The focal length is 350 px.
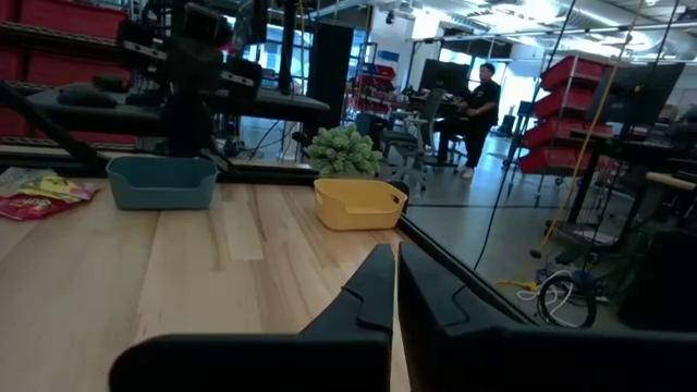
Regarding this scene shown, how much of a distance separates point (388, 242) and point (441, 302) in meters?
0.507

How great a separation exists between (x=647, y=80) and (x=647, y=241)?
4.180 ft

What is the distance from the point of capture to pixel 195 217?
0.547m

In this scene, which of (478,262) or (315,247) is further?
(478,262)

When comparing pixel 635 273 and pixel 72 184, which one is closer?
pixel 72 184

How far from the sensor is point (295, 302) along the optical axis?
391 millimetres

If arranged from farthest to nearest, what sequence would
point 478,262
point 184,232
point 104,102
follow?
point 478,262 → point 104,102 → point 184,232

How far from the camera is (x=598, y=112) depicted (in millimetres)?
2466

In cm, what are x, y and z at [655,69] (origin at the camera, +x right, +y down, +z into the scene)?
(209.0, -89.6, 242.7)

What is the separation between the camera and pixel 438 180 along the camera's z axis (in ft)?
13.952

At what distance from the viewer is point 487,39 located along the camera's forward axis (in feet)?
15.446

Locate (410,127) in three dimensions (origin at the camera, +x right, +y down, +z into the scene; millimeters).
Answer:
(616, -756, 3787)

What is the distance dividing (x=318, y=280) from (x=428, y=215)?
9.128 ft

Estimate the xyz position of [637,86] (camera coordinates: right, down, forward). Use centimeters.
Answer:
(201.6, -79.4, 248.1)

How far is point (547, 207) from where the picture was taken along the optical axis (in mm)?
4077

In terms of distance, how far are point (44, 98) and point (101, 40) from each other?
5.007ft

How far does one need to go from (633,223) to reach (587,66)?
1726mm

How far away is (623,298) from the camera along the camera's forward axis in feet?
6.681

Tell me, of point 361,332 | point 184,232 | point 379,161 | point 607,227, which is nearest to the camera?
point 361,332

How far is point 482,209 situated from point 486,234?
74.0cm

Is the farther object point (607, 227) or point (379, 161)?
point (607, 227)

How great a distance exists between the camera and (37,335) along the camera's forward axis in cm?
29.1

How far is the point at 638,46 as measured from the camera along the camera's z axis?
422.0 cm
